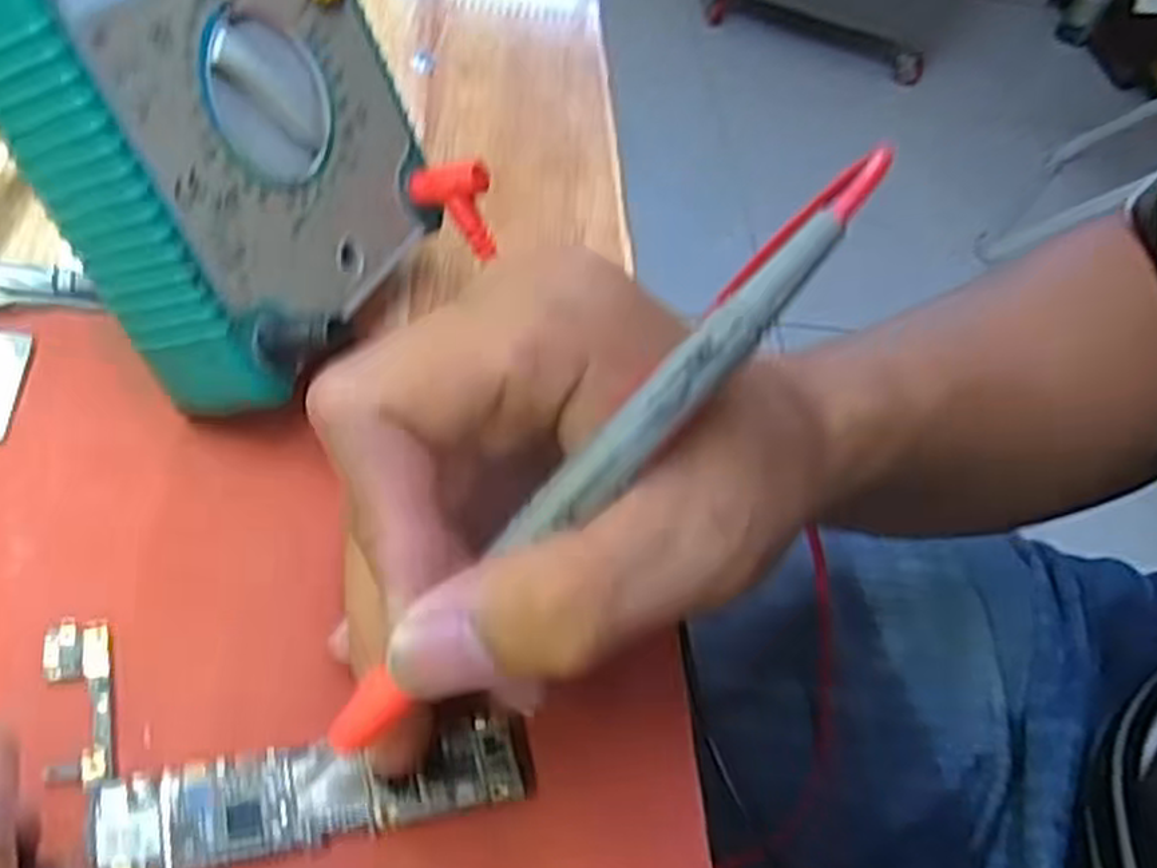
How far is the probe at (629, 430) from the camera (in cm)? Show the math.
Edges: (892, 156), (337, 755)
Physical size: about 14.2 cm
Size in pixels = sqrt((892 - 337)^2 + (755 - 156)^2) = 817 px
Focal length: about 990 px
Distance from the camera = focal length * physical size / size in pixels = 990 * 14.2 / 817 = 17.2 cm
